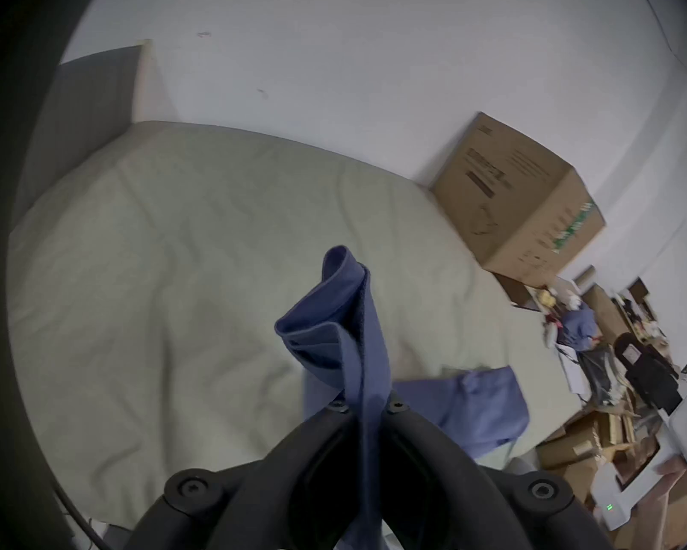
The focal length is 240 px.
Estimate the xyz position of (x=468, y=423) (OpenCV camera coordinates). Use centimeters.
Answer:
(20.4, 25.0, 32.0)

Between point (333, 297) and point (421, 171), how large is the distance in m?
1.17

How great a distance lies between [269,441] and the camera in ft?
0.79

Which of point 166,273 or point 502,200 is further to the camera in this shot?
point 502,200

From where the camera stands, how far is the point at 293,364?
0.32 metres

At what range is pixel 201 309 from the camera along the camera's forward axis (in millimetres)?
323

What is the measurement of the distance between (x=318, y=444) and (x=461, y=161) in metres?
1.21

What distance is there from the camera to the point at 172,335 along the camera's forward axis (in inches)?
10.97

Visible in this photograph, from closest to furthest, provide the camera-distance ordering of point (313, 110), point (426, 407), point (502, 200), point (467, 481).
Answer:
point (467, 481)
point (426, 407)
point (502, 200)
point (313, 110)

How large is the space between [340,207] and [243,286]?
0.38 m

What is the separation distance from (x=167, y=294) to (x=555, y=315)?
1.35m

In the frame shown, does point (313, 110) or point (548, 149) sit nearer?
point (548, 149)

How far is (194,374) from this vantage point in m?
0.26

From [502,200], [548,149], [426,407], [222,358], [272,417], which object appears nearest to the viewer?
[272,417]

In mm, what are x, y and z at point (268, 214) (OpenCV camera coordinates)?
(-170, -136, 525)

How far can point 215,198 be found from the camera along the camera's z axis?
49.9 centimetres

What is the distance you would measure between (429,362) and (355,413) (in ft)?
1.23

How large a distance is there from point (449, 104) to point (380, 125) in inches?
13.14

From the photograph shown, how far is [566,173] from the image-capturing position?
482mm

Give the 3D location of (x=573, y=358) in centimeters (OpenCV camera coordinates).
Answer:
(89.4, 32.3, 62.1)

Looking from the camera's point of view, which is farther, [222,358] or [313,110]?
[313,110]

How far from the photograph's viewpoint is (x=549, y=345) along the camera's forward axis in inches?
24.71

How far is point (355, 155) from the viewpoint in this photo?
101.8cm
